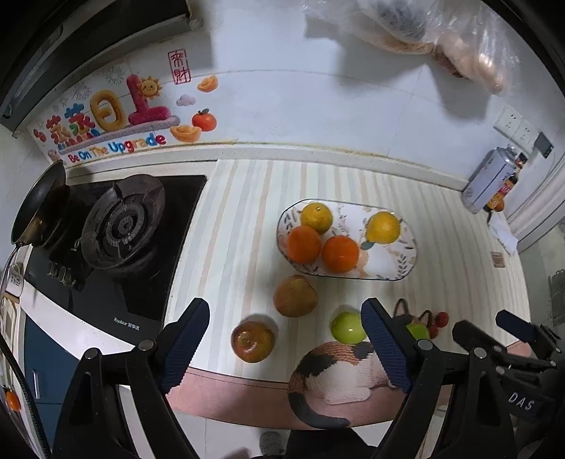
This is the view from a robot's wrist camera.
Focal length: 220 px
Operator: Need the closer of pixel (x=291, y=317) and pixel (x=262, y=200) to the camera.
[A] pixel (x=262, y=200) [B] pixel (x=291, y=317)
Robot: [B]
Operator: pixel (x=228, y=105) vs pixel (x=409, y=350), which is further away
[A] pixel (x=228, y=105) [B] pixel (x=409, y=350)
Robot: [A]
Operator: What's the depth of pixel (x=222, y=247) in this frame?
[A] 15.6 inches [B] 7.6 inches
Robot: [A]
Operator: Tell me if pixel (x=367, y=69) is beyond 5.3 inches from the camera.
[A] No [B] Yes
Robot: [B]
